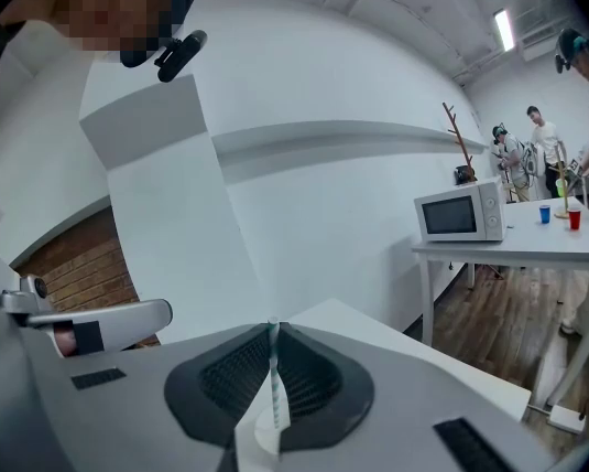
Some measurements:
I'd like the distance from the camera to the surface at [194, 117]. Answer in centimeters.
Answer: Estimated at 41.1 centimeters.
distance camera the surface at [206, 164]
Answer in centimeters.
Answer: I'd estimate 46.4 centimeters.
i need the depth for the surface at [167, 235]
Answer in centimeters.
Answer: About 42.0 centimeters.
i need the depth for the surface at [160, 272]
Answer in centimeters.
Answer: I'd say 40.7 centimeters.
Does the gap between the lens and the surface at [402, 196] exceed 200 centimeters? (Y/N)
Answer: N
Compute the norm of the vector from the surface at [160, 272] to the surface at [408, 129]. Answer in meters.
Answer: roughly 1.629 meters
